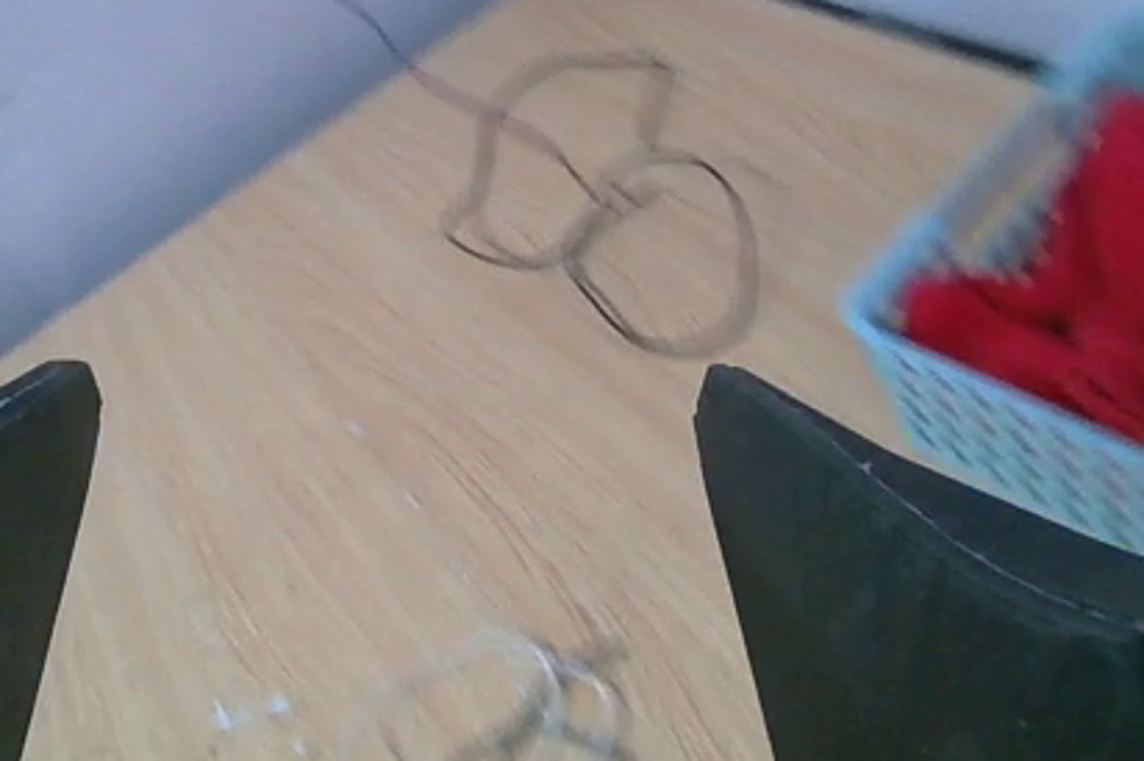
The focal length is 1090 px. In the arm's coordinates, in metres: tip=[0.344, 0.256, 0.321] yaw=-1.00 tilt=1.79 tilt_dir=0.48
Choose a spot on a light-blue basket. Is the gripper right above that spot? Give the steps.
Light-blue basket: at (1012, 445)
Spot straight below the gripper: below the image
Error right in the image ≈ 0.122 m
Error up in the image ≈ 0.157 m
Image right, in the arm's axes = (cos(yaw), sin(yaw)) = (cos(-1.00), sin(-1.00)) = (0.540, -0.841)
Image up, in the arm's axes = (-sin(yaw), cos(yaw)) = (0.841, 0.540)
Move = error right × image right + error up × image up = 0.122 × (0.540, -0.841) + 0.157 × (0.841, 0.540) = (0.198, -0.018) m
Target = tip + move = (0.344, 0.256) + (0.198, -0.018) = (0.542, 0.238) m
Distance to move = √(0.198² + (-0.018)²) = 0.199 m
Lined up (within 0.02 m)? 0.199 ≥ 0.02, so no
